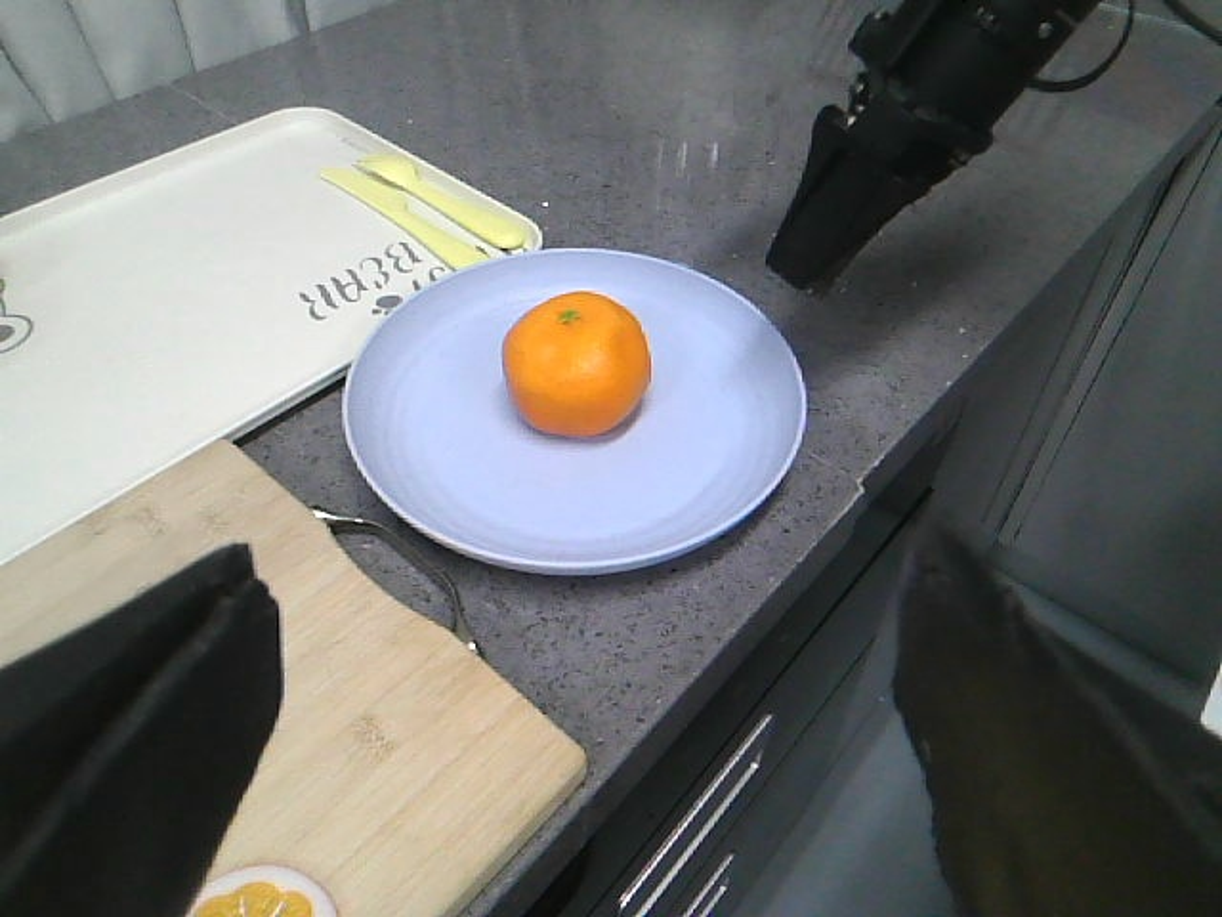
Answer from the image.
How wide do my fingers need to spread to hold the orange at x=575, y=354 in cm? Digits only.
7.1
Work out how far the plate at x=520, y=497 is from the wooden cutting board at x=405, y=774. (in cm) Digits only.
14.3
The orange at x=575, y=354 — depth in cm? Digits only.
43.2
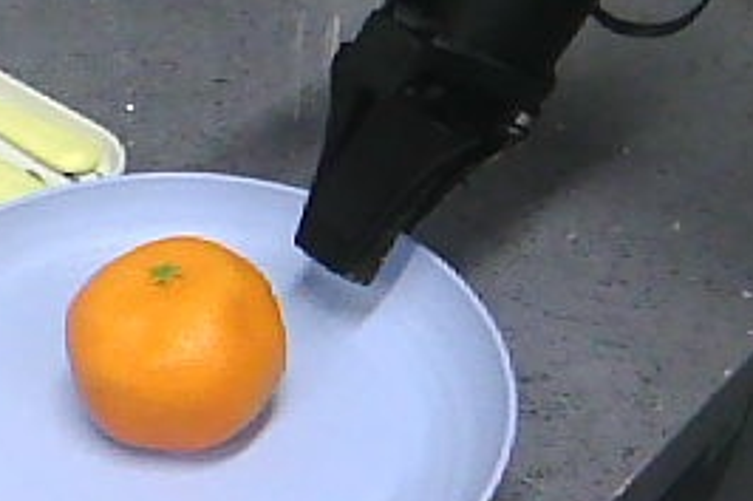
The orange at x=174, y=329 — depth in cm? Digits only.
43.2
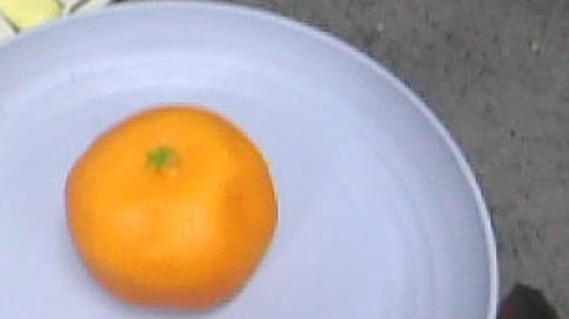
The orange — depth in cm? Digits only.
28.8
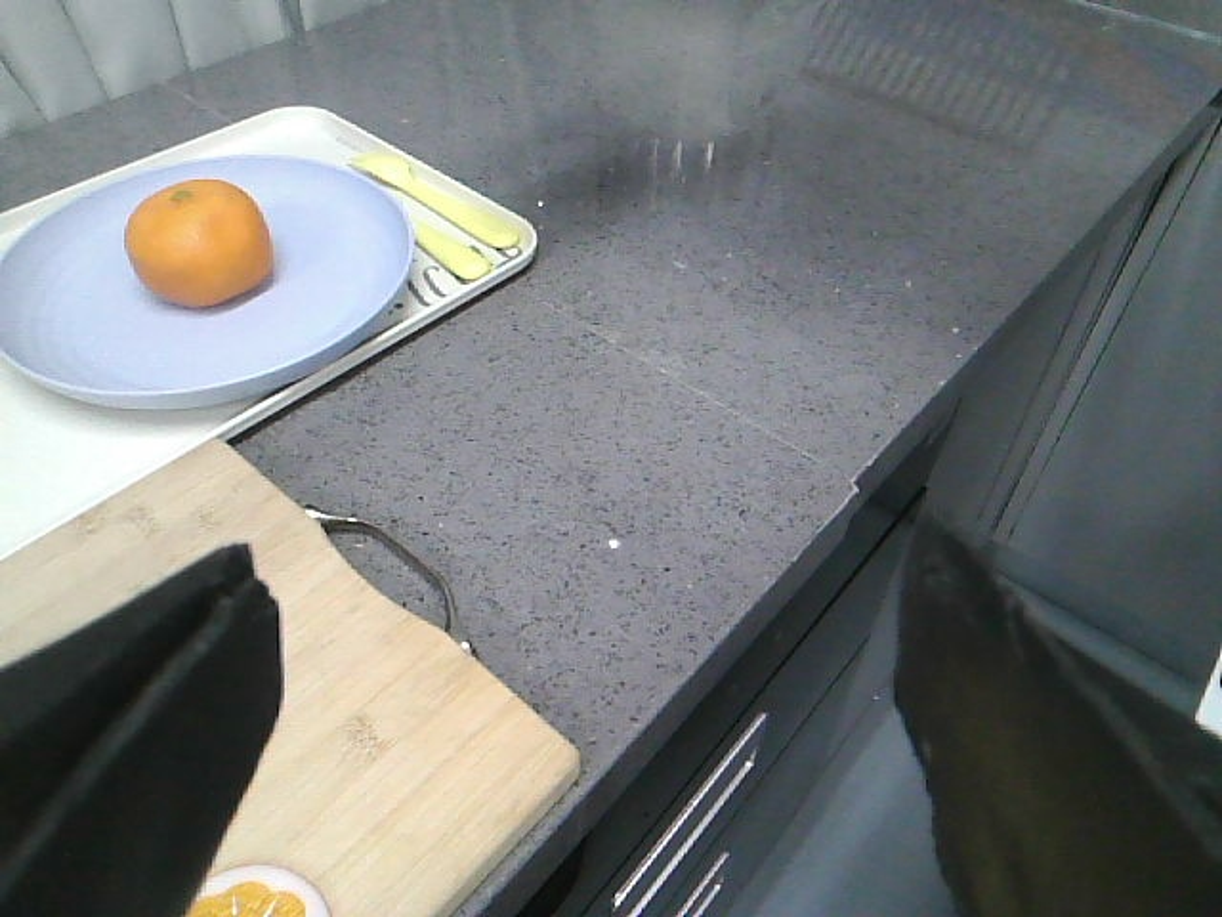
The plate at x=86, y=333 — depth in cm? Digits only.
52.0
